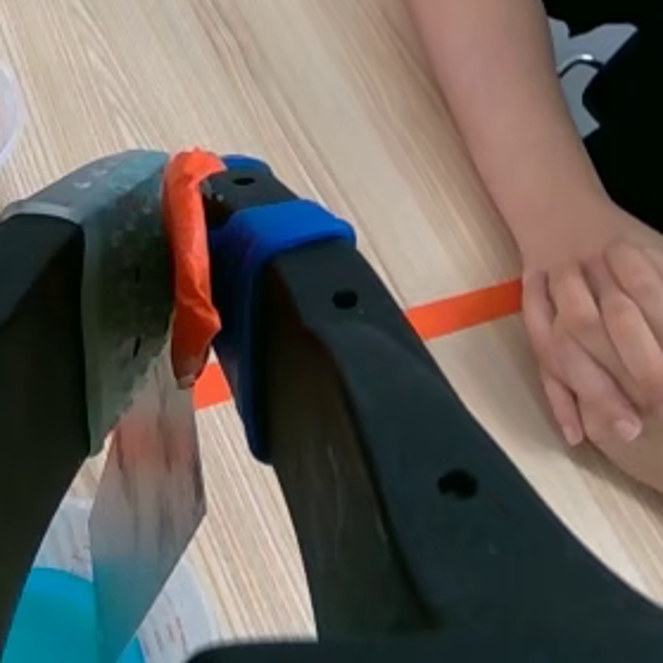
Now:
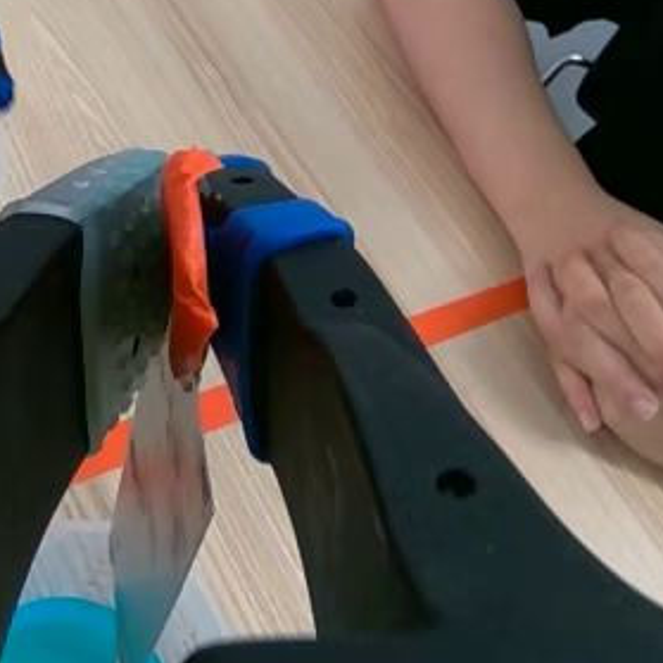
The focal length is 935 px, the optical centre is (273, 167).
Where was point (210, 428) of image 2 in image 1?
[197, 410]
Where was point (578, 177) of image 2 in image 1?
[585, 183]
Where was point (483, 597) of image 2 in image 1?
on the gripper
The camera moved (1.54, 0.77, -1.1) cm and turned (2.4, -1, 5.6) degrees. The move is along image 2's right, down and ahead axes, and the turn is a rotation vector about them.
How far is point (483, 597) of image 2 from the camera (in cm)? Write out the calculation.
Same point in image 1: it moves with the camera, so can't triangulate
Estimated depth ≈ 5.7 cm
